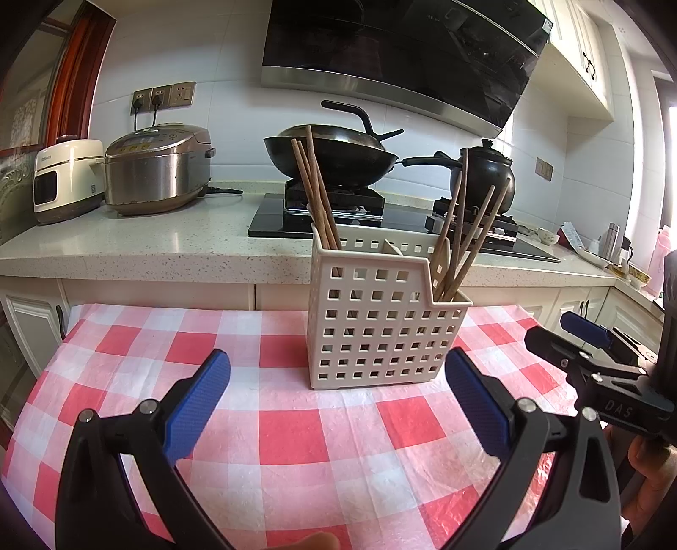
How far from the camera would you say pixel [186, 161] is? about 18.1 in
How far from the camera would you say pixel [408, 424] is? about 8.4 in
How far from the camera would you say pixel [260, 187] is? about 32.0 in
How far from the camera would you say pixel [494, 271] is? about 15.5 in
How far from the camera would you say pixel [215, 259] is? about 11.5 in
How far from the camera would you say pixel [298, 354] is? about 11.5 in
